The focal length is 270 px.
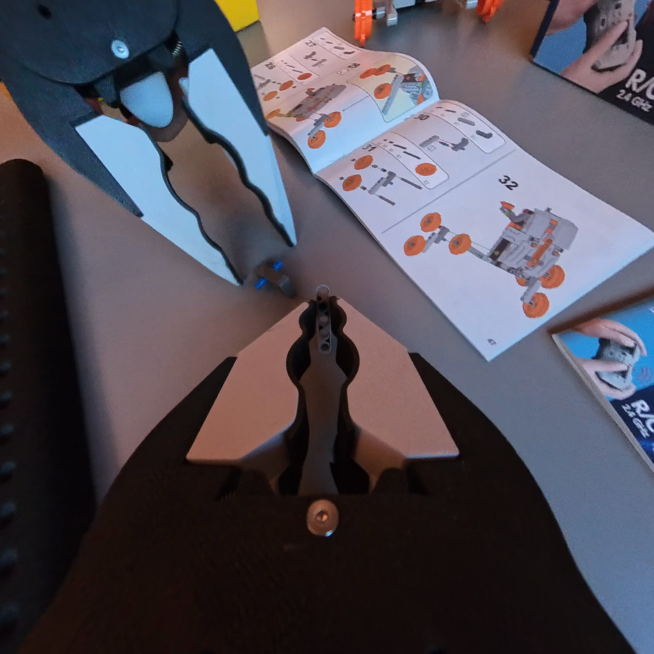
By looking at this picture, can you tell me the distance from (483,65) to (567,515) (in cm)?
33.0

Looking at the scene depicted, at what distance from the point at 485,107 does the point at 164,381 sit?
312 mm

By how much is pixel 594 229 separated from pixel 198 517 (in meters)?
0.235

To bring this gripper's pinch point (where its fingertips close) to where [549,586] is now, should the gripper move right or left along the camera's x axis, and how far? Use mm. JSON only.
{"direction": "right", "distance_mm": 38}

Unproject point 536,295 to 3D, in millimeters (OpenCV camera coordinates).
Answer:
(118, -18, 155)

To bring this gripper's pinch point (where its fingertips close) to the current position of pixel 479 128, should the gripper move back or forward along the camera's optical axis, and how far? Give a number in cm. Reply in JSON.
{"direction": "forward", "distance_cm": 4.9}

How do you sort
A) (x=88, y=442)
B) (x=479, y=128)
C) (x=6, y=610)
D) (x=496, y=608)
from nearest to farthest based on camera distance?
(x=496, y=608), (x=6, y=610), (x=88, y=442), (x=479, y=128)

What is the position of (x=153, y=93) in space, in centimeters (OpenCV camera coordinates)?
(-8.9, -11.9, 14.0)

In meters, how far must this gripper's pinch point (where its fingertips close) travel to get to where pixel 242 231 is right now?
0.103

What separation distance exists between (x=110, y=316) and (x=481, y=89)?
0.342 metres

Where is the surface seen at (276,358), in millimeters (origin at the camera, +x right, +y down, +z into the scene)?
(-17, 11, 94)

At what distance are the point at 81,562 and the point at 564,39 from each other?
0.368m

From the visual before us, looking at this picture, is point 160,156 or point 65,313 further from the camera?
point 65,313

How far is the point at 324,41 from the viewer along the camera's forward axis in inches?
11.36

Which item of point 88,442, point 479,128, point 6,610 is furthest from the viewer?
point 479,128

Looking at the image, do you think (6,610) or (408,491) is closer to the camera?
(408,491)

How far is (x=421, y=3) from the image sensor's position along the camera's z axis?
287 millimetres

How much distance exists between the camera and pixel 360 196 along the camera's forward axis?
0.642ft

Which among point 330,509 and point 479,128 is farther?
point 479,128

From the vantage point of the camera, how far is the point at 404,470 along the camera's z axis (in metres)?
0.063

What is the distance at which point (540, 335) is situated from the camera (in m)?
0.148

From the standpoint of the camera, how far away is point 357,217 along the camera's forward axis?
7.57 inches

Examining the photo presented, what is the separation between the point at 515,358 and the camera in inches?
5.73

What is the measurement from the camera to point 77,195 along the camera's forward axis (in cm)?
25.9

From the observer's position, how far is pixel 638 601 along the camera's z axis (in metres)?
0.105

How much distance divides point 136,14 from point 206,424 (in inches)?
6.55

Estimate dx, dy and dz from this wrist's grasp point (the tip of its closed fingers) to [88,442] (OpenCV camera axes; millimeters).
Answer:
(-142, 83, 12)
